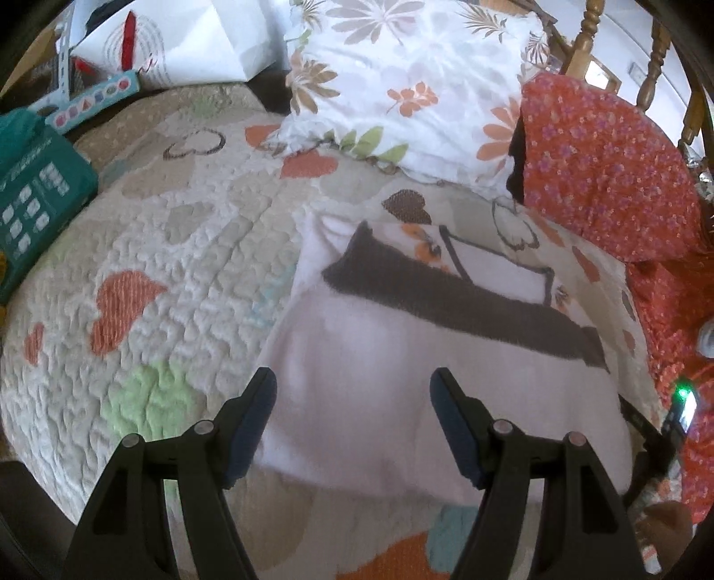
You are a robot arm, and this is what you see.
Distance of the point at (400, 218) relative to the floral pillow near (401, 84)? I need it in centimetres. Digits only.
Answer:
23.2
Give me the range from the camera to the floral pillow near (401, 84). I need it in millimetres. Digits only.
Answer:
328
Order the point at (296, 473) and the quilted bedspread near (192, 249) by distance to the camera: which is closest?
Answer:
point at (296, 473)
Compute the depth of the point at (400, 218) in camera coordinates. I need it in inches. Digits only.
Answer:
13.4
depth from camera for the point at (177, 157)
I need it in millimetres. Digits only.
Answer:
316
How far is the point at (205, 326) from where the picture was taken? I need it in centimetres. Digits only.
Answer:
20.3
